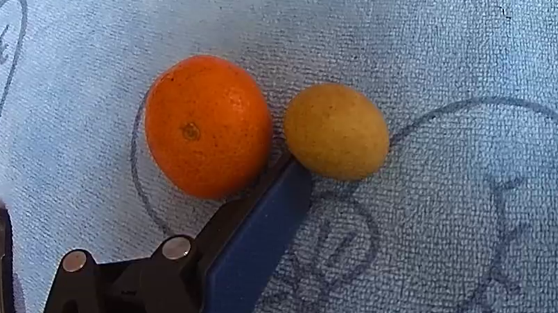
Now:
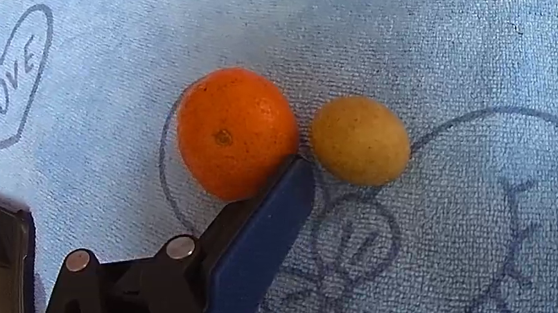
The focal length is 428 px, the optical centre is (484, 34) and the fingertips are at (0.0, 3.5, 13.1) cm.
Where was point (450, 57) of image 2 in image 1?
[433, 43]
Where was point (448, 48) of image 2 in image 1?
[431, 33]
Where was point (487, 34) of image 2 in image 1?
[473, 18]
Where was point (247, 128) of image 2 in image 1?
[215, 120]
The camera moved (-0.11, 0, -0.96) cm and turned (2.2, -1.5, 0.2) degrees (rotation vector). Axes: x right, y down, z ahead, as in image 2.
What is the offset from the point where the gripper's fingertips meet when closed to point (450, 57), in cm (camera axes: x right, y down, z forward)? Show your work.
Match in image 1: (433, 43)
Lens distortion: small
With the camera's turn undone = (433, 43) rotated by (-2.2, 1.5, -0.2) degrees = (444, 60)
Parallax in x = 444 - 450 = -6 px, too small to triangulate
Depth ~ 14.1 cm
Right of the camera = (x - centre x) * depth / focal length = (450 - 484) * 14.1 / 428 = -1.1 cm
Down from the camera = (y - centre y) * depth / focal length = (57 - 34) * 14.1 / 428 = 0.8 cm
From the fingertips = (right, down, depth) - fingertips = (-1.1, 0.8, 14.1) - (0.0, 3.5, 13.1) = (-1.1, -2.7, 1.0) cm
Between the fingers? no
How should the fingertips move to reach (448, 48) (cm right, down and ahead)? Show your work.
Match in image 1: (431, 33)
Lens distortion: small
With the camera's turn undone = (431, 33) rotated by (-2.2, 1.5, -0.2) degrees = (442, 50)
Parallax in x = 442 - 448 = -6 px, too small to triangulate
Depth ~ 14.3 cm
Right of the camera = (x - centre x) * depth / focal length = (448 - 484) * 14.3 / 428 = -1.2 cm
Down from the camera = (y - centre y) * depth / focal length = (48 - 34) * 14.3 / 428 = 0.5 cm
From the fingertips = (right, down, depth) - fingertips = (-1.2, 0.5, 14.3) - (0.0, 3.5, 13.1) = (-1.2, -3.0, 1.2) cm
Between the fingers? no
